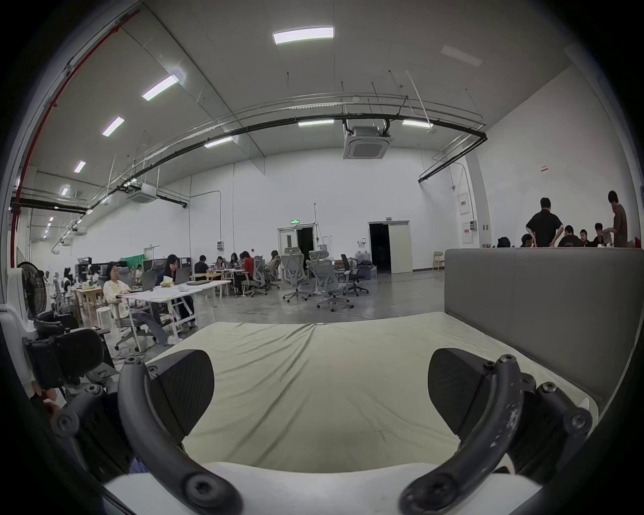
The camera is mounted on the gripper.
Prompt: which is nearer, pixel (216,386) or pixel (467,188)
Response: Pretty sure it's pixel (216,386).

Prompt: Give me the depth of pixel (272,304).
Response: Roughly 396 cm from the viewpoint.

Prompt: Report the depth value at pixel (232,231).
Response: About 733 cm.

